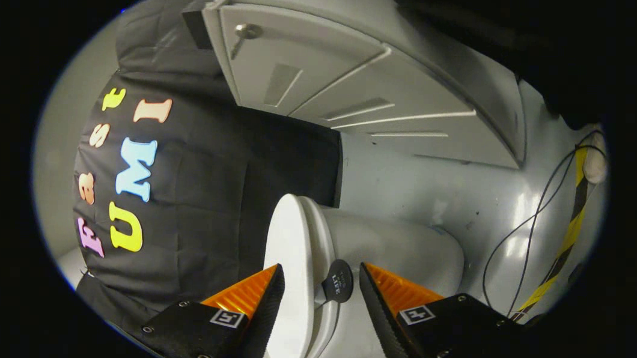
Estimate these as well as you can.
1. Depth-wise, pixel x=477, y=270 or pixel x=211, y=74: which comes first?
Pixel x=477, y=270 is the nearer one.
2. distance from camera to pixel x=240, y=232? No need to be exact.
896 millimetres, roughly.
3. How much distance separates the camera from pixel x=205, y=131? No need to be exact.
Looks like 858 millimetres.
